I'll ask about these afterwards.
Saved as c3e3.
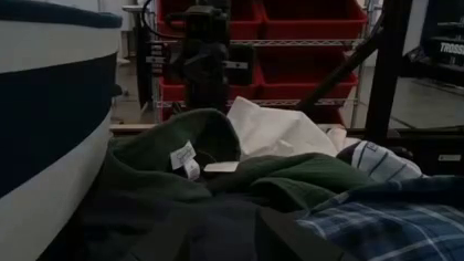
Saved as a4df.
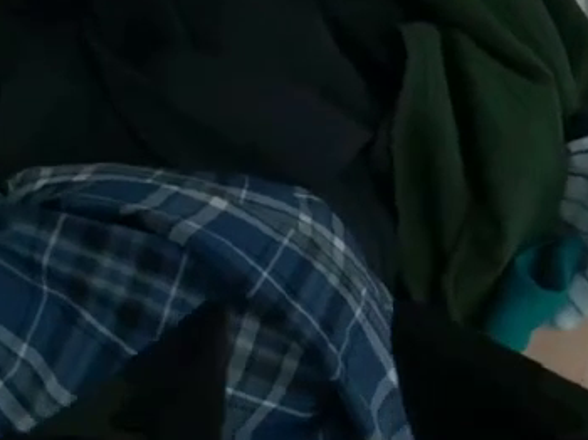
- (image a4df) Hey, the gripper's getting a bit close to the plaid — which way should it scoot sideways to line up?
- left
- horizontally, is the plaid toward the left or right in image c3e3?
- right
